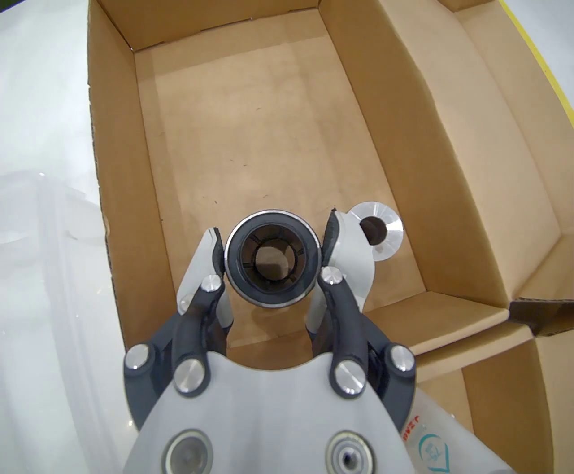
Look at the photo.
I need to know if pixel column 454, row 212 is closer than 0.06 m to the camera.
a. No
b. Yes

a

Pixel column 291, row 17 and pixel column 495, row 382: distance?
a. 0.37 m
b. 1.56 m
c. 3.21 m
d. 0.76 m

a

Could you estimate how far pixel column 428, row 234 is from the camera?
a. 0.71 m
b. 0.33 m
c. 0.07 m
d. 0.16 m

d

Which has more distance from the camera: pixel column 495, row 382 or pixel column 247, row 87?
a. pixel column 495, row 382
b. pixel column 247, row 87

b

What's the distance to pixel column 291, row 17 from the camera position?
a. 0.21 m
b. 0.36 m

a

